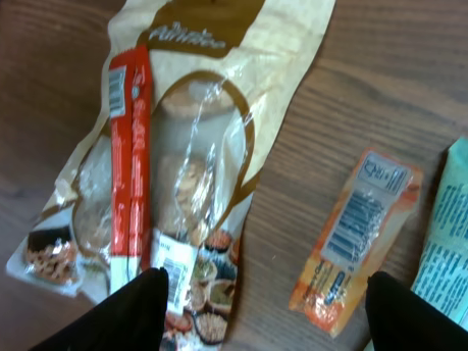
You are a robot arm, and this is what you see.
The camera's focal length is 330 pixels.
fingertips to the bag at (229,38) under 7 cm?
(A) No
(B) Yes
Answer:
(A) No
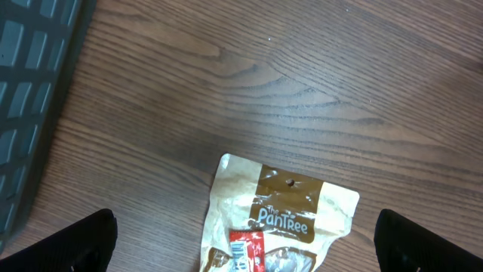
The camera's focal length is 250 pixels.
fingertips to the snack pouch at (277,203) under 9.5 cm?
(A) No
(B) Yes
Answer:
(A) No
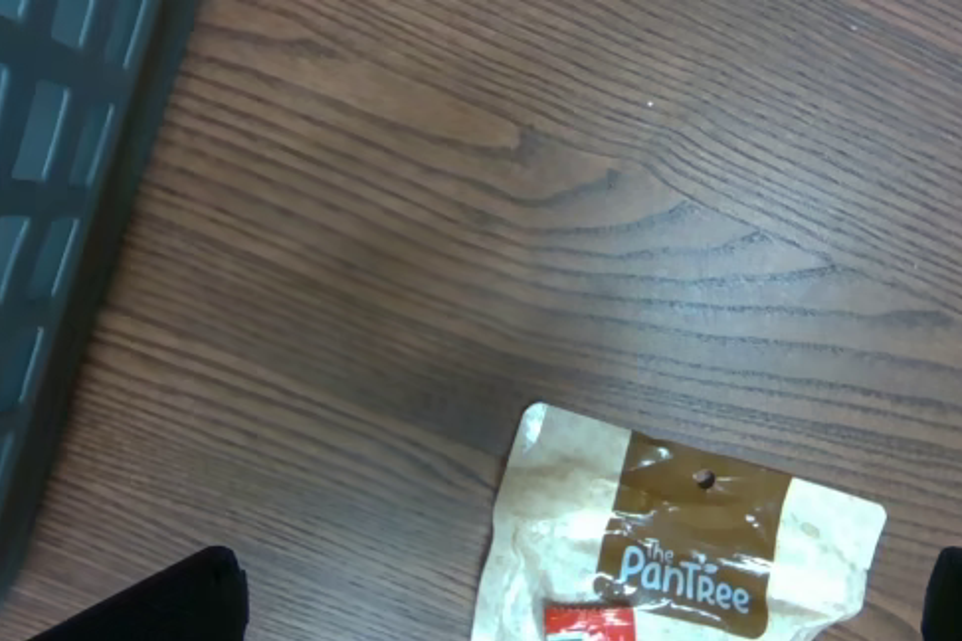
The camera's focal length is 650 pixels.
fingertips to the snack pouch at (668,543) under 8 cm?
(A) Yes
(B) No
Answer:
(B) No
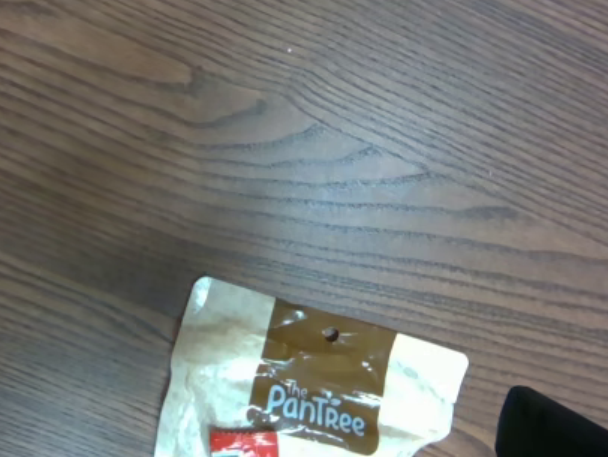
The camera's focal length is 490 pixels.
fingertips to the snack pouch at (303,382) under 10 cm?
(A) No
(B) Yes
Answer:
(A) No
